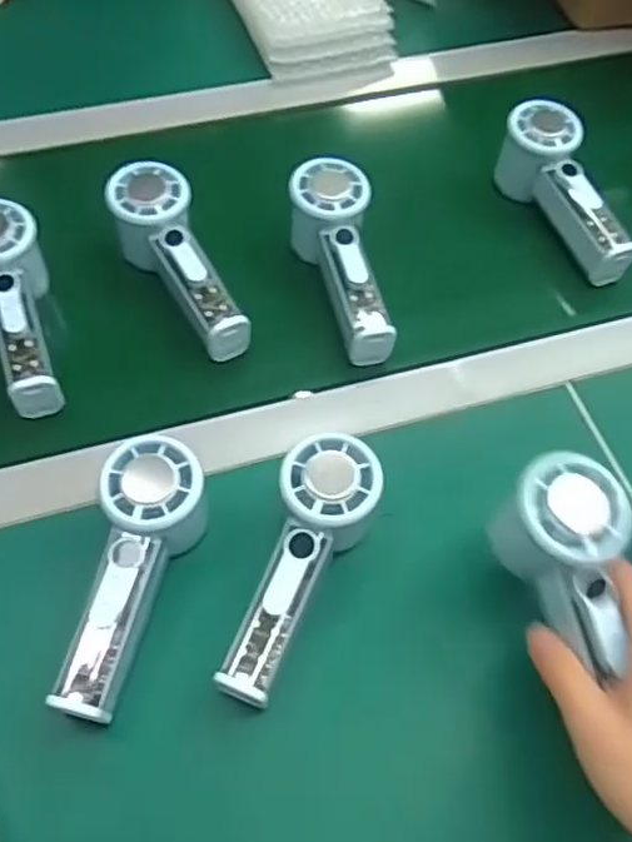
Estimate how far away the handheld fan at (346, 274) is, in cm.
55.3
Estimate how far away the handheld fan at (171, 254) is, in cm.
53.9
